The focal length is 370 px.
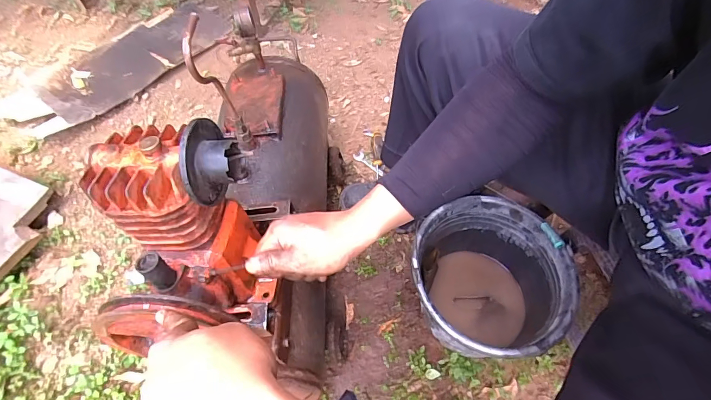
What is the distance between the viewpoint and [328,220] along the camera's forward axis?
40.2cm

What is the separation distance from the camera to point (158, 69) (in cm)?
115.6

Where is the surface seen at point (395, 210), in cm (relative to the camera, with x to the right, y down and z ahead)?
(4.2, 1.1, 39.3)

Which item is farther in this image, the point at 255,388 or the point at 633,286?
the point at 633,286

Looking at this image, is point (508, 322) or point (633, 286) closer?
point (633, 286)

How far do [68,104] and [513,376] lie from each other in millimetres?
1304

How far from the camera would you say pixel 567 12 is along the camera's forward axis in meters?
0.292

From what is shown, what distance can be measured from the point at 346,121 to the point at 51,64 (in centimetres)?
95.9

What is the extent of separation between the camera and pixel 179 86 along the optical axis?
3.795 ft

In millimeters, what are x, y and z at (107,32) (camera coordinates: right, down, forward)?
(-852, -574, 1285)

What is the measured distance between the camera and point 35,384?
698mm

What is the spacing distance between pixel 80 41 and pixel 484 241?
1430 millimetres

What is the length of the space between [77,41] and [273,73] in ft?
3.198

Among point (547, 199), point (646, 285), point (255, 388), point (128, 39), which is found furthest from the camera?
point (128, 39)

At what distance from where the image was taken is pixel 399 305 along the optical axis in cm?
78.5

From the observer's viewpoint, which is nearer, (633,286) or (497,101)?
(497,101)

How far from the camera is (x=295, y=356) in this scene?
504mm

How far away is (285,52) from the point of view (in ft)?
4.076

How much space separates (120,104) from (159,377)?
109.2 cm

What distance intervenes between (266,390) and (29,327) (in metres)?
0.806

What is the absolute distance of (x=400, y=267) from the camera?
832 mm

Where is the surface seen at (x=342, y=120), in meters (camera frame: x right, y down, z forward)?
(-0.037, -0.228, 1.077)

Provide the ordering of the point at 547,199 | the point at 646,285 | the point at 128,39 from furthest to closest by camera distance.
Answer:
the point at 128,39
the point at 547,199
the point at 646,285
